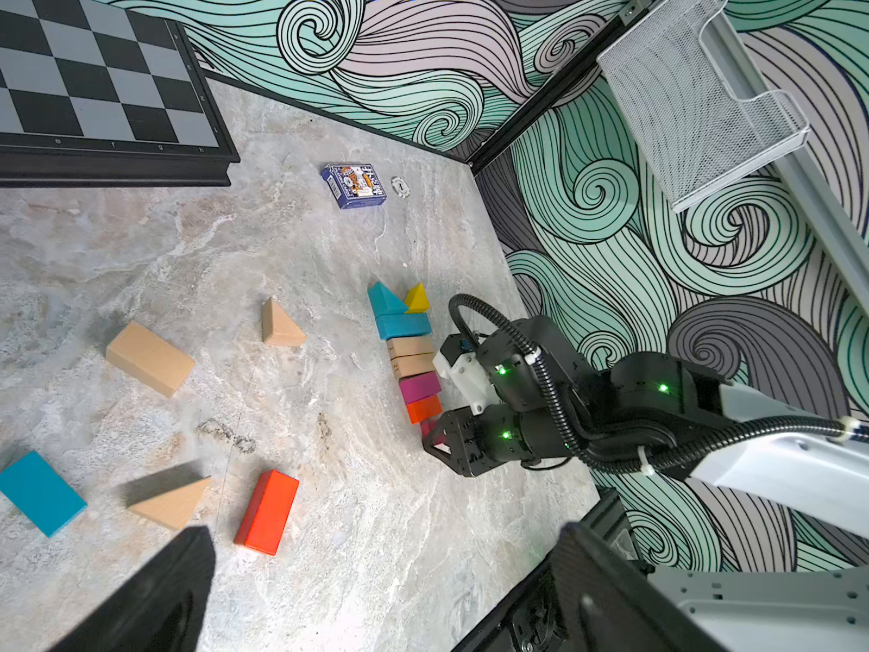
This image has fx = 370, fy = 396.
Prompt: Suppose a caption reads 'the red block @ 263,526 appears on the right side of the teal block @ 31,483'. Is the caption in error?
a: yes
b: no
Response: b

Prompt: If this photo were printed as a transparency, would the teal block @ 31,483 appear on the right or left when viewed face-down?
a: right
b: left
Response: a

